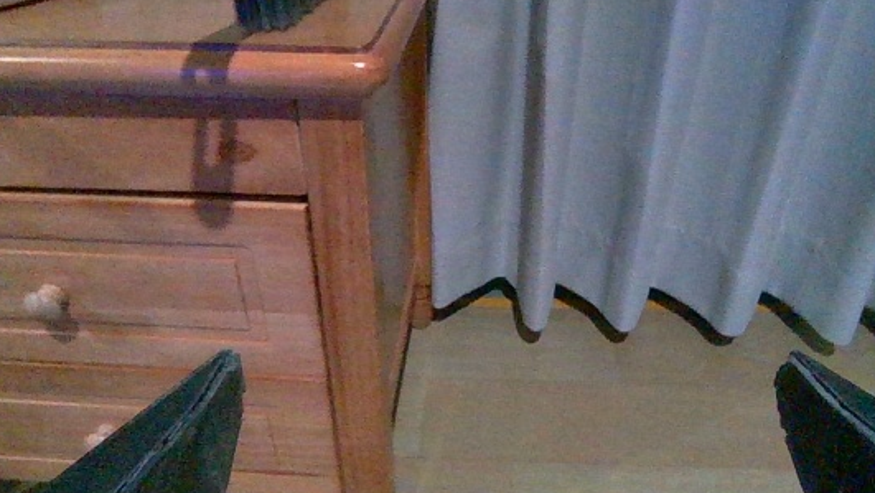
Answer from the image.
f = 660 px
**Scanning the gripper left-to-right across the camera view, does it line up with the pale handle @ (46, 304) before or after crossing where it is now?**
before

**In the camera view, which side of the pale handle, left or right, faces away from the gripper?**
left

